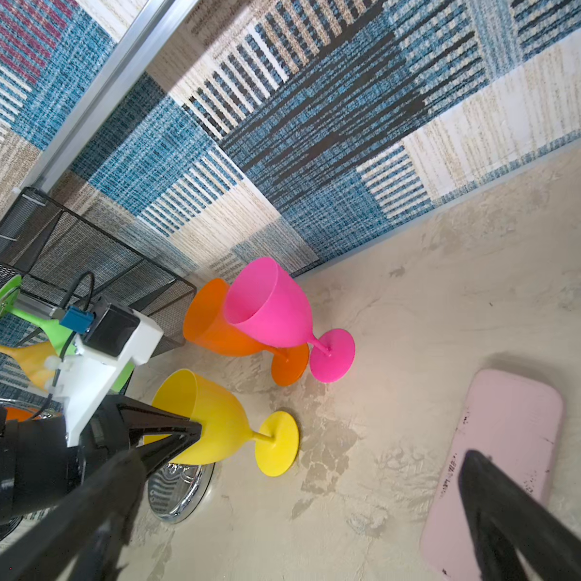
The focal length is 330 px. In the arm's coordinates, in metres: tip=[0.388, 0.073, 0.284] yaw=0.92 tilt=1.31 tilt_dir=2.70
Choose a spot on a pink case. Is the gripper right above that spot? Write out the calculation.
Pink case: pixel (514, 410)
Where the gripper would land: (518, 571)
Error right in the image ≈ 0.044 m
Error up in the image ≈ 0.094 m
Image right, in the arm's axes = (cos(yaw), sin(yaw)) = (cos(0.92), sin(0.92)) = (0.606, 0.796)
Image up, in the arm's axes = (-sin(yaw), cos(yaw)) = (-0.796, 0.606)
Move = error right × image right + error up × image up = 0.044 × (0.606, 0.796) + 0.094 × (-0.796, 0.606) = (-0.048, 0.092) m
New position = tip + move = (0.388, 0.073) + (-0.048, 0.092) = (0.340, 0.165) m
Length of the move = √((-0.048)² + 0.092²) = 0.104 m
Lined up (within 0.02 m)? 0.104 ≥ 0.02, so no
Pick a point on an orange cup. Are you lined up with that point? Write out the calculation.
Orange cup: pixel (289, 370)
Where the gripper would land: (518, 571)
Error right in the image ≈ -0.221 m
Error up in the image ≈ 0.235 m
Image right, in the arm's axes = (cos(yaw), sin(yaw)) = (cos(0.92), sin(0.92)) = (0.606, 0.796)
Image up, in the arm's axes = (-sin(yaw), cos(yaw)) = (-0.796, 0.606)
Move = error right × image right + error up × image up = -0.221 × (0.606, 0.796) + 0.235 × (-0.796, 0.606) = (-0.321, -0.034) m
New position = tip + move = (0.388, 0.073) + (-0.321, -0.034) = (0.067, 0.039) m
Length of the move = √((-0.321)² + (-0.034)²) = 0.323 m
Lined up (within 0.02 m)? 0.323 ≥ 0.02, so no
